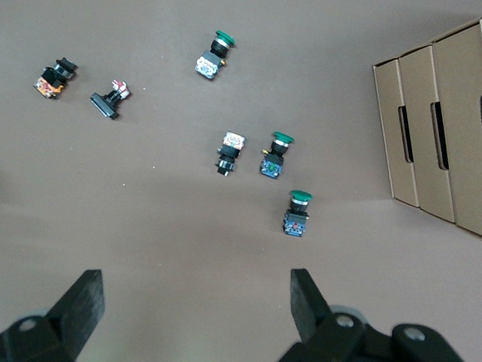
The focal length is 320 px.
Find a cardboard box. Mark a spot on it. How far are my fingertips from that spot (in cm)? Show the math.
Where the fingertips would meet: at (196, 280), depth ≈ 16.4 cm
Cardboard box: at (416, 64), depth ≈ 42.9 cm
Ahead = object depth − fingertip depth = 42.9 − 16.4 = 26.5 cm
Right of the fingertips ≈ 27.8 cm
Down from the fingertips ≈ -19.3 cm
Straight-line distance = √(ahead² + right² + down²) = √(26.5² + 27.8² + (-19.3)²) = 43.0 cm
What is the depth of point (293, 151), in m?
0.579
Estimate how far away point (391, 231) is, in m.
0.583
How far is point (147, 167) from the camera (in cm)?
60.0
